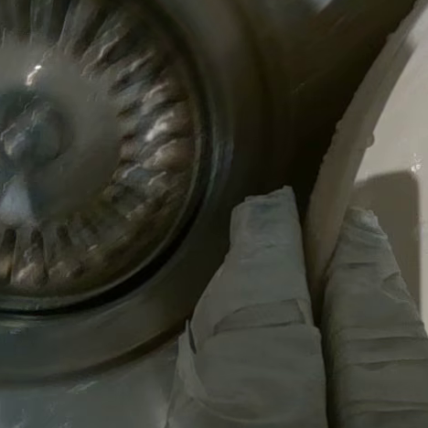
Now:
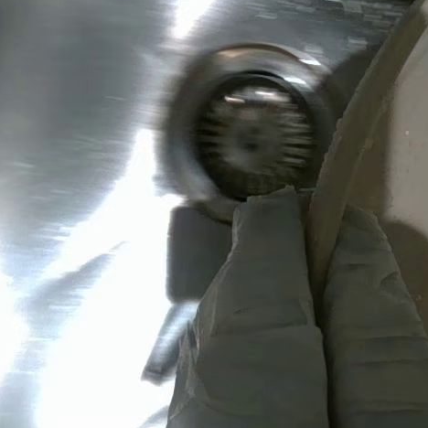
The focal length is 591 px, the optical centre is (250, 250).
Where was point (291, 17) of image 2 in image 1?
out of view
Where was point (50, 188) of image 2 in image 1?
out of view
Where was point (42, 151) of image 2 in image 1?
out of view
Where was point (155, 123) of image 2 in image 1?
out of view
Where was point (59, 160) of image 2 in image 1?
out of view
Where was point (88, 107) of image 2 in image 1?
out of view
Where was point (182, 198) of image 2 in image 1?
out of view
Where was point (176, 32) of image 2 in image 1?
out of view
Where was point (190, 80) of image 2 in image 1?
out of view
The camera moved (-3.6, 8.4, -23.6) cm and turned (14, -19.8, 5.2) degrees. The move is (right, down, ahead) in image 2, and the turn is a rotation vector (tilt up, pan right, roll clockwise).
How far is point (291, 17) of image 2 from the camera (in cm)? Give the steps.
Match in image 1: out of view, so can't triangulate
Depth by eye ~ 37.2 cm
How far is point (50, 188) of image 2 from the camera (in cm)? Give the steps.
Match in image 1: out of view, so can't triangulate
Depth by eye ~ 36.1 cm
